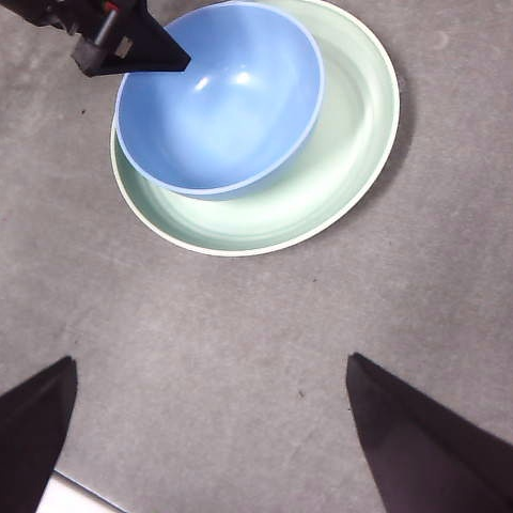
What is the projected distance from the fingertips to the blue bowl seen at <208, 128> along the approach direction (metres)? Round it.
Roughly 0.28 m ahead of the tips.
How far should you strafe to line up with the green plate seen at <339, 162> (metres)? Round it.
Something like 0.09 m to the right.
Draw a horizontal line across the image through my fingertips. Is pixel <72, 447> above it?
No.
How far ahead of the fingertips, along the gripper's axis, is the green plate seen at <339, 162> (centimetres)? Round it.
Looks like 23 cm.
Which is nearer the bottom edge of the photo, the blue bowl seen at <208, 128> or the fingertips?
The fingertips are nearer the bottom of the photo than the blue bowl seen at <208, 128>.
